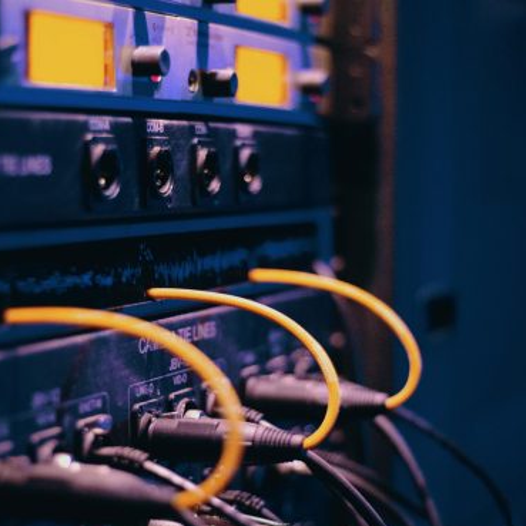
When the cable connector plug @ (73, 491) and the black cable @ (349, 496) are compared by camera distance, the farther is the black cable.
When the patch panel @ (117, 170) and the spot at (405, 138) are compared by camera distance, the farther is the spot at (405, 138).
When the yellow cable @ (181, 352) and the spot at (196, 398) are compared by camera distance, the farther is the spot at (196, 398).
From the look of it, the cable strain relief boot @ (120, 458) is seventy-nine centimetres from the camera.
